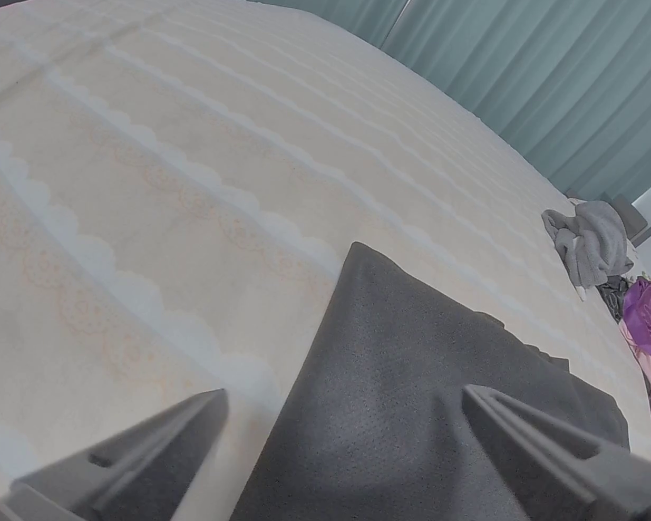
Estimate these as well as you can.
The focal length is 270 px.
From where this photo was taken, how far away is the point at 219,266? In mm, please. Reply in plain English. The estimated depth of the point at 219,266 from the camera is 124 millimeters.
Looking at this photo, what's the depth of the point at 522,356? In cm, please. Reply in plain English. The range from the camera to the point at 522,356 is 13.8 centimeters.
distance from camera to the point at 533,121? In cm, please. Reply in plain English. Seen from the camera, the point at 533,121 lies at a depth of 109.5 centimeters.
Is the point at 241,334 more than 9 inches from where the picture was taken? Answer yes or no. No
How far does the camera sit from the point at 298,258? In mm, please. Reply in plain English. From where the picture was taken, the point at 298,258 is about 145 millimeters away.
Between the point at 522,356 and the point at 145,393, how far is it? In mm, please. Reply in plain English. A straight line from the point at 145,393 to the point at 522,356 would be 192 millimeters long.
